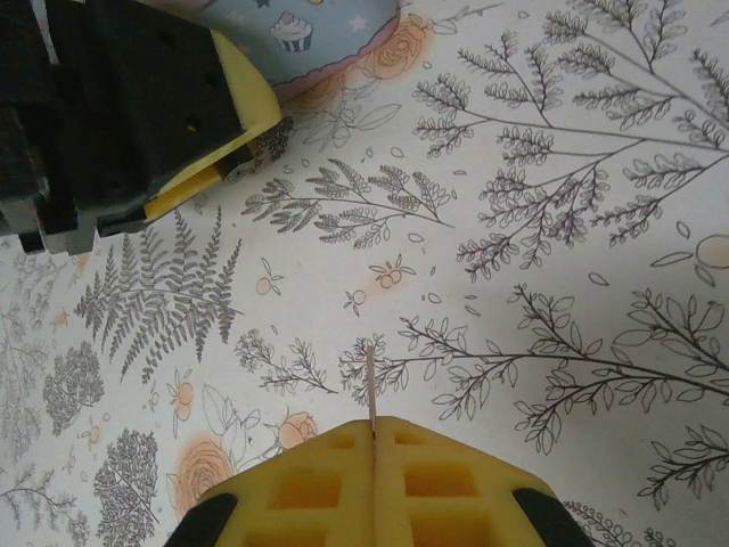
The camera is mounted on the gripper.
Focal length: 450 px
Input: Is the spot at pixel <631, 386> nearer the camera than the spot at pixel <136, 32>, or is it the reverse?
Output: spot at pixel <631, 386>
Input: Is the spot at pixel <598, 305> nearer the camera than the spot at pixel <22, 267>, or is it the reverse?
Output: spot at pixel <598, 305>
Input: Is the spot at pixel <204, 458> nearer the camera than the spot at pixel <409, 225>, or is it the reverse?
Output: spot at pixel <409, 225>
